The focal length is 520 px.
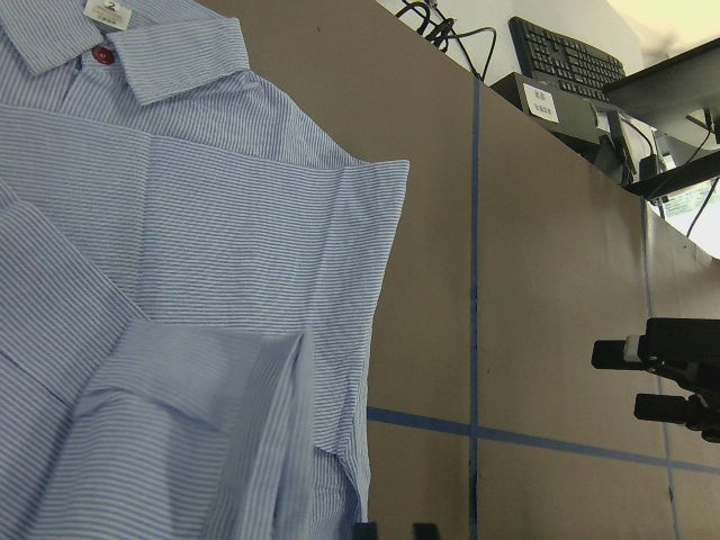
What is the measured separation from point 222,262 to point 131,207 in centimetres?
6.5

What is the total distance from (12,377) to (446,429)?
321 mm

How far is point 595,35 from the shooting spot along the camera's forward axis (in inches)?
46.85

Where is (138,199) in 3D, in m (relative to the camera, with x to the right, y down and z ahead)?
(-0.137, -0.045, 0.324)

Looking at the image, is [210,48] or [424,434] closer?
[210,48]

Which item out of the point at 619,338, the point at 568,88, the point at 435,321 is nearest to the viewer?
the point at 435,321

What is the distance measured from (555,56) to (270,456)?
0.966 metres

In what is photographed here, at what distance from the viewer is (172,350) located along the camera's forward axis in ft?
0.977

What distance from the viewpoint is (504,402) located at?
507mm

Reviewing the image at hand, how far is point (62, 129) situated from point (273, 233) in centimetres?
14.4

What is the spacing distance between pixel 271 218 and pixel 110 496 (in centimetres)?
20.3

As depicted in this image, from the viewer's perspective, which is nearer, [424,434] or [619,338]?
[424,434]

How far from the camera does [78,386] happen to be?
27.9cm

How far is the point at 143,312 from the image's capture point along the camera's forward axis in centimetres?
30.9

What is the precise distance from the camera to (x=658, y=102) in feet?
2.661

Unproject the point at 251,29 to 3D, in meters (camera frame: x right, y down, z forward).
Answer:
(-0.087, -0.194, 0.417)

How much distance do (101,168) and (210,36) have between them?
0.441 feet

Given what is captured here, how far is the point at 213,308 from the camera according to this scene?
0.337m

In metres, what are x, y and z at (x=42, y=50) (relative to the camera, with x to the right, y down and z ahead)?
(-0.187, -0.131, 0.305)

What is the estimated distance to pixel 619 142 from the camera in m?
0.994

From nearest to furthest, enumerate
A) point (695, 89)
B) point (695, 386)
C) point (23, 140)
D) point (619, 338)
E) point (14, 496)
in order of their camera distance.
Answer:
point (14, 496) < point (23, 140) < point (695, 386) < point (619, 338) < point (695, 89)

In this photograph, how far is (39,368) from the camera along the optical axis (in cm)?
26.8

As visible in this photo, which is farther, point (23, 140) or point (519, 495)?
point (519, 495)
